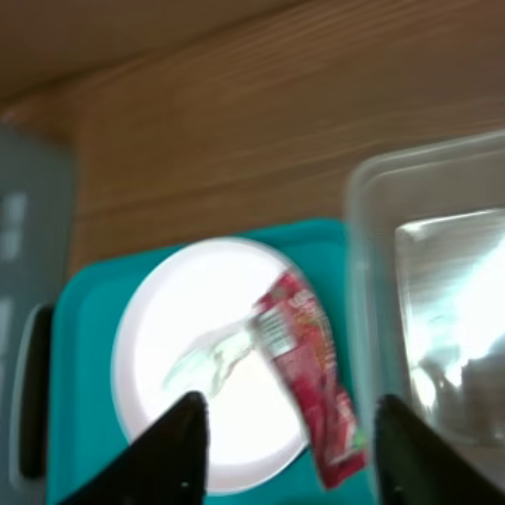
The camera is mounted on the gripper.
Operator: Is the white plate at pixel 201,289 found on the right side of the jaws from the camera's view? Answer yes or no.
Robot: no
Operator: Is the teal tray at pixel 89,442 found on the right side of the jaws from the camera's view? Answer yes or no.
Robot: no
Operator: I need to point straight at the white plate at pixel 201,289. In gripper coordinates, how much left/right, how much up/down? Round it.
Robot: It's 7 centimeters to the left and 11 centimeters down.
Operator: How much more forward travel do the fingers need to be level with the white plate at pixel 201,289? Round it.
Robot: That'd be 25 centimeters.
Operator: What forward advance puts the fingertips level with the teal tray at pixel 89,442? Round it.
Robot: That'd be 22 centimeters.
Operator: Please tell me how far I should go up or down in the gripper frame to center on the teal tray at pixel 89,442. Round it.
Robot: The up/down offset of the teal tray at pixel 89,442 from the tool axis, in the tool frame, is 24 centimeters down.
